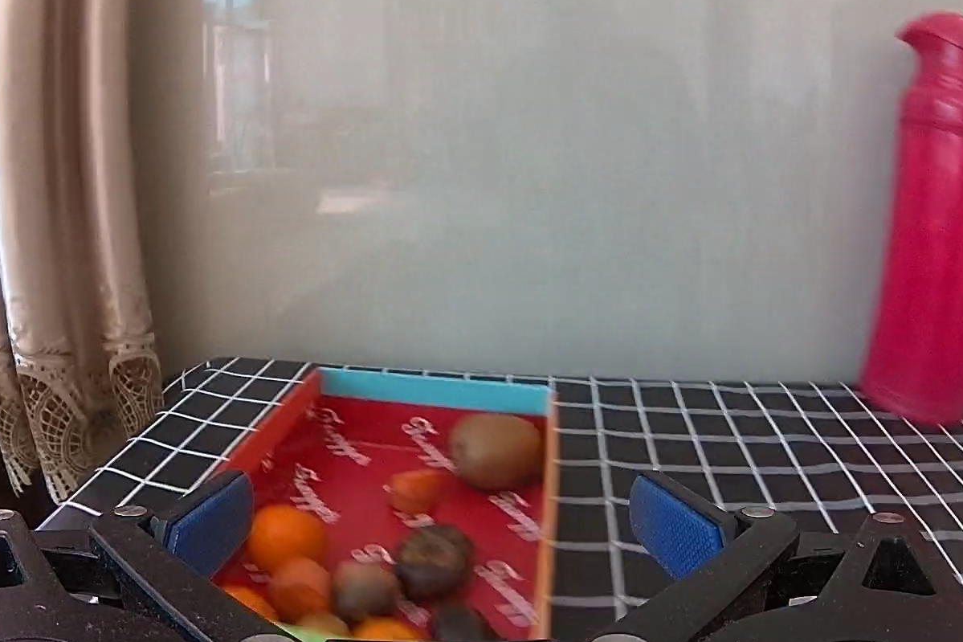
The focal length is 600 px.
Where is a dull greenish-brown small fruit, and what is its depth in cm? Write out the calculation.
Pixel: (495, 452)
Opposite edges: (495, 414), (495, 491)
Size in pixels = 491 - 414 = 77 px
Real size: about 4.9 cm
Distance from the camera = focal length * real size / size in pixels = 600 * 4.9 / 77 = 38.2 cm
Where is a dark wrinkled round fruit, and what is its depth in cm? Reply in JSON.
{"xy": [454, 623], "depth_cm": 21.5}
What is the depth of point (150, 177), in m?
0.61
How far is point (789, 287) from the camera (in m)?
0.54
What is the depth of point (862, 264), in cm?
51.8
